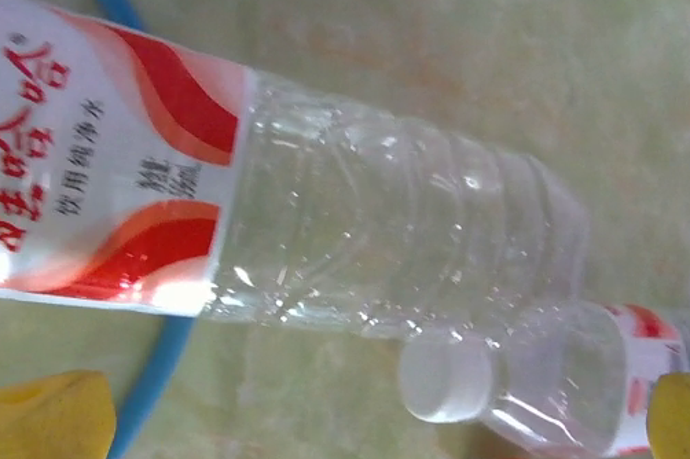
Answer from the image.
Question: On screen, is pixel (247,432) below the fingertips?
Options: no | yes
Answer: yes

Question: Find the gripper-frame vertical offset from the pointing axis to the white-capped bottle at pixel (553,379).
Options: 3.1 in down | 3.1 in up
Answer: 3.1 in down

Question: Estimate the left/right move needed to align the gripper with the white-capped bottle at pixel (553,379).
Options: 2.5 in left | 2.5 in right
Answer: 2.5 in right

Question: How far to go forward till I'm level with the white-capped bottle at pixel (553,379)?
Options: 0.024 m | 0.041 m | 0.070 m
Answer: 0.070 m

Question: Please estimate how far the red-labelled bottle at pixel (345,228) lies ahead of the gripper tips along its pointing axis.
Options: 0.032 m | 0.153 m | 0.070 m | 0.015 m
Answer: 0.032 m

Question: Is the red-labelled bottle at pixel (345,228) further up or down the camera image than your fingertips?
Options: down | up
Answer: up

